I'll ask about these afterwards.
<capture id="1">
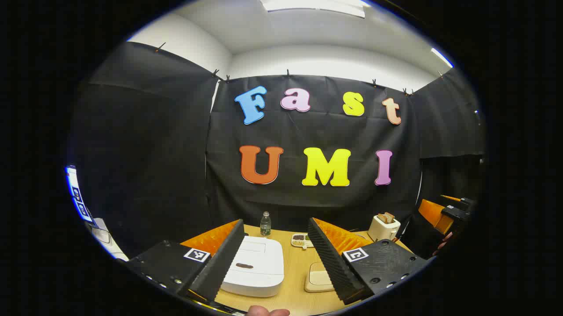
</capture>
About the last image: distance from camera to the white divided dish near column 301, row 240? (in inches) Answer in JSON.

{"estimate_in": 26.0}

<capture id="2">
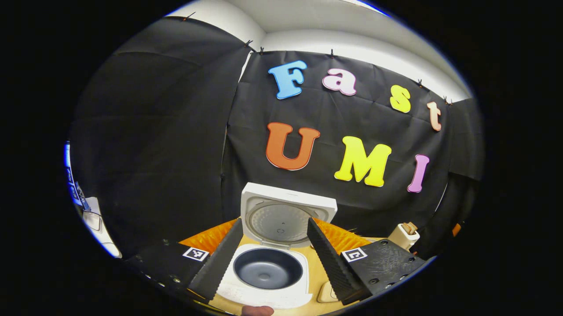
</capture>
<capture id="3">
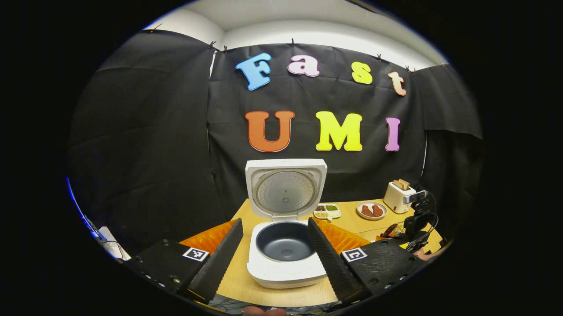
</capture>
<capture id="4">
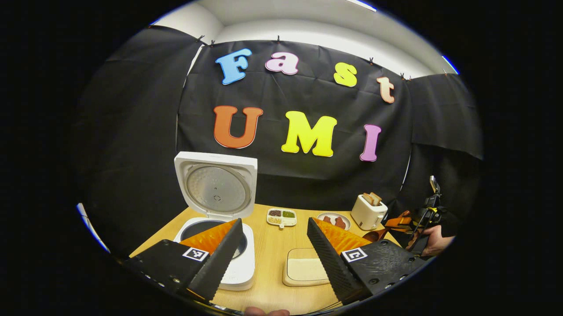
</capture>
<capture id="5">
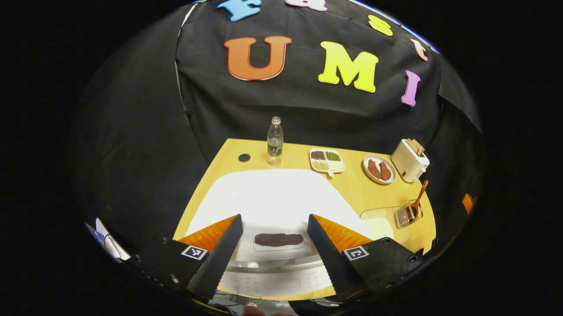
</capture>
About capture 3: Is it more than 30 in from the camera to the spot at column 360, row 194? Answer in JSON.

{"estimate": true}

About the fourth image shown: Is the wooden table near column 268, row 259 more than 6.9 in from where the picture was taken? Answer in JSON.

{"estimate": true}

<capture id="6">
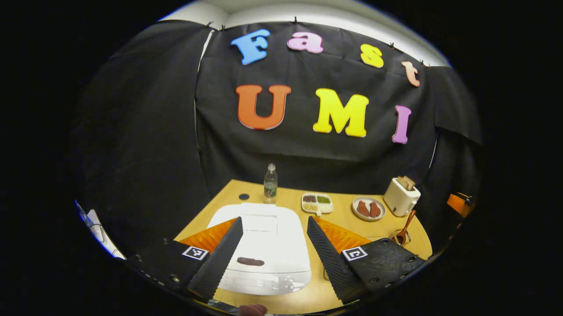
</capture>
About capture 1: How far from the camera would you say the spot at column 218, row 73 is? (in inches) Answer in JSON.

{"estimate_in": 38.9}

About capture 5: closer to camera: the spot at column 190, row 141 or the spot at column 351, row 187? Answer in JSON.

{"estimate": "spot at column 351, row 187"}

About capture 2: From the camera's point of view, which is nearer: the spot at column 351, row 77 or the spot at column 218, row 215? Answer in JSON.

{"estimate": "spot at column 351, row 77"}

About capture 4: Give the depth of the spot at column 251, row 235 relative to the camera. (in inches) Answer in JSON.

{"estimate_in": 14.0}

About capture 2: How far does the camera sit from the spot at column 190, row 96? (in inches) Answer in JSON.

{"estimate_in": 21.6}

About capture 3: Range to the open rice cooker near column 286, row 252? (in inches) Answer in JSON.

{"estimate_in": 14.9}

